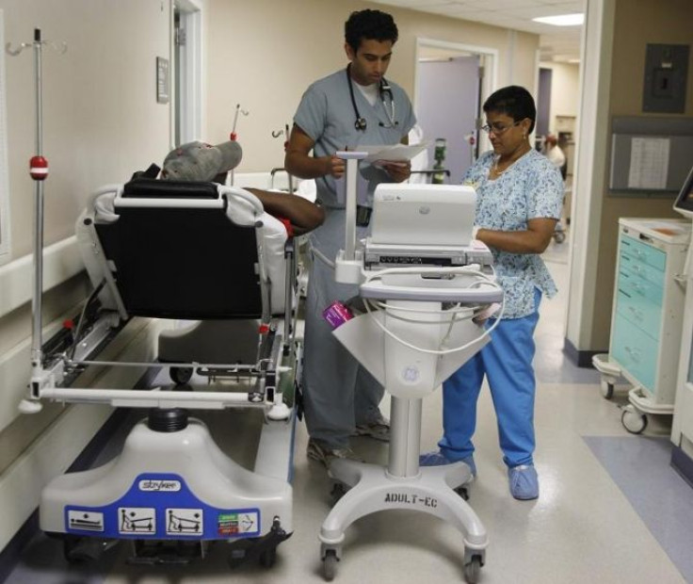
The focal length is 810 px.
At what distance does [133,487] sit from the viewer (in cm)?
204

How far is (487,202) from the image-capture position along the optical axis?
2619 millimetres

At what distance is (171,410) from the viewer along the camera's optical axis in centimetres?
209

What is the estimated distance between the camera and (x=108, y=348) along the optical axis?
3102mm

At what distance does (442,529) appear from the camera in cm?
250

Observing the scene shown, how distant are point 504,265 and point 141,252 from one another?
45.2 inches

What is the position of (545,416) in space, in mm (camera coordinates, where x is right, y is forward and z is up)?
(882, 3582, -553)

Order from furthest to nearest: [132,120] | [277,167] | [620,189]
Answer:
[277,167] → [620,189] → [132,120]

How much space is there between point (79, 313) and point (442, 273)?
4.25ft

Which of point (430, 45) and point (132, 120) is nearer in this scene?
point (132, 120)

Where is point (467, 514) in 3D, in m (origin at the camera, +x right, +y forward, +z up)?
(0.34, 2.25, -0.62)

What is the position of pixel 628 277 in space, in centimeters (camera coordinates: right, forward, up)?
(129, 371, 7)

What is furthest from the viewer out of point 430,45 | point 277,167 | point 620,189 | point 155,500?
point 430,45

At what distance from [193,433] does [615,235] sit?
9.45ft

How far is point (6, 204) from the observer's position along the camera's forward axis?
2.07m

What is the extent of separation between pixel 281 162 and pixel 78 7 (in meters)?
3.28

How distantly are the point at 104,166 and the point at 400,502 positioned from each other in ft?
5.58

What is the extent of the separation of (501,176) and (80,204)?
144cm

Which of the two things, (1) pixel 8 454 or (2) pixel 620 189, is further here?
(2) pixel 620 189

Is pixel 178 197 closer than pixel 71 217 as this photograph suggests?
Yes

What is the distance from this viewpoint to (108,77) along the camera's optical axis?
3107 millimetres

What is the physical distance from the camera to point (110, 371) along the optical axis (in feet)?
10.1

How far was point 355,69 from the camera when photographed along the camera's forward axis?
2771 millimetres
